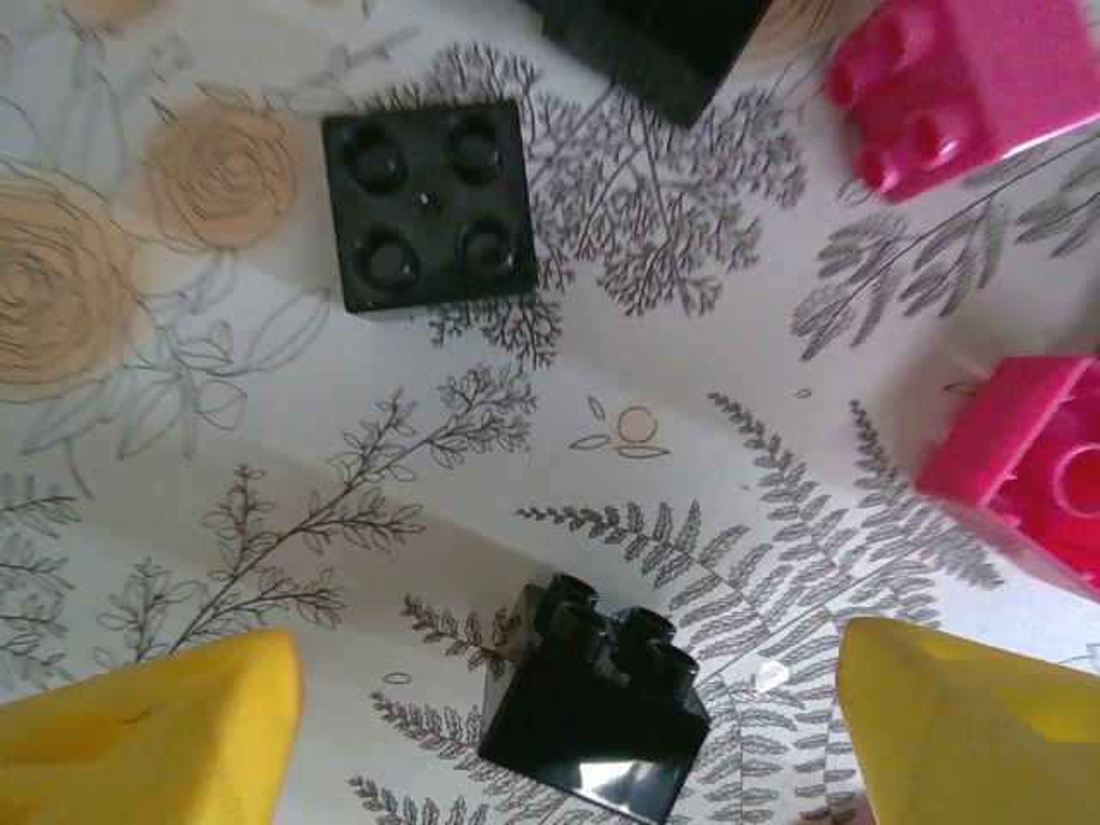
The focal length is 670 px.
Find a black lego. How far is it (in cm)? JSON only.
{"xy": [593, 708], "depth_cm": 10.0}
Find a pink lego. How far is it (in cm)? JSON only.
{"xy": [1018, 463], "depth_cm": 11.5}
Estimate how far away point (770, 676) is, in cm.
13.4
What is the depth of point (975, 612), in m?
0.14
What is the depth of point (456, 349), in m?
0.13
